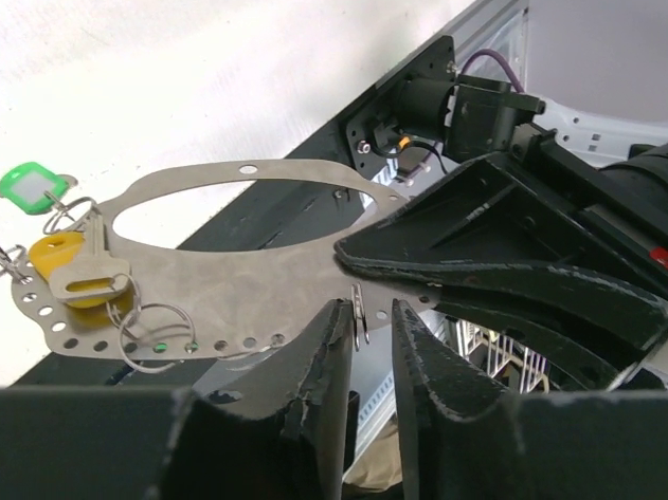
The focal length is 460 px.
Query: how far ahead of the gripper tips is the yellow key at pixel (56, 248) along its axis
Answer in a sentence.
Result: It's 3.0 centimetres.
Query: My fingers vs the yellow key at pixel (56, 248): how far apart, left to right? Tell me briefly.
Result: Just about 12.1 centimetres left.
